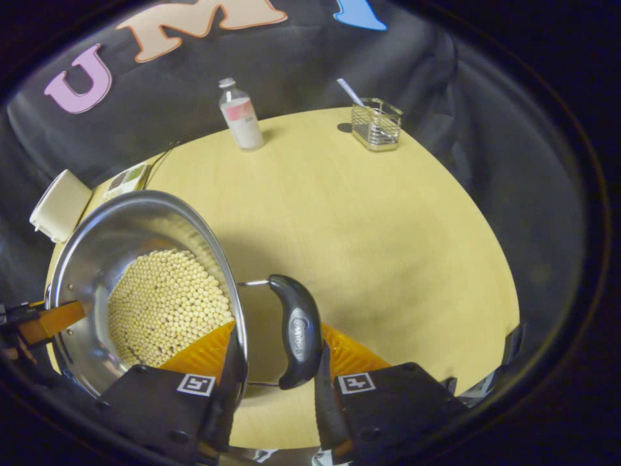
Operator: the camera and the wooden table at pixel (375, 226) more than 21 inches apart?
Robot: No.
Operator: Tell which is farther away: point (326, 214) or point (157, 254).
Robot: Point (326, 214).
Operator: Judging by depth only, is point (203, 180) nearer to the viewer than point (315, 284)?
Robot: No.
